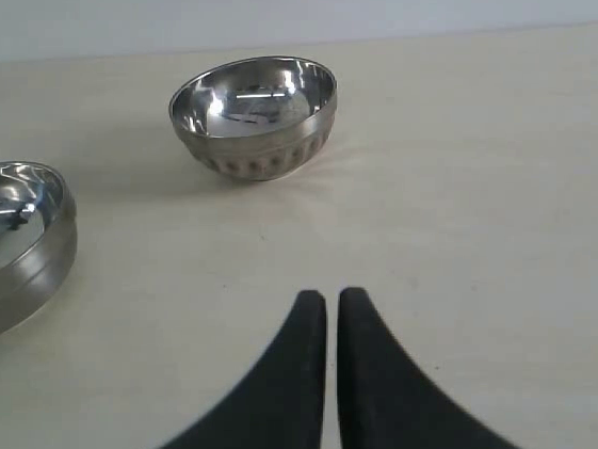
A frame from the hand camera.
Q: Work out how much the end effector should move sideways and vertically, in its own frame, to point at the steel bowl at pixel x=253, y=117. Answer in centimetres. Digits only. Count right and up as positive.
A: (-6.8, -3.6)
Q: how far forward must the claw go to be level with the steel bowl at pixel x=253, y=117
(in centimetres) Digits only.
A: 36.6
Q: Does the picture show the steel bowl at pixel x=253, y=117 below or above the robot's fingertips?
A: above
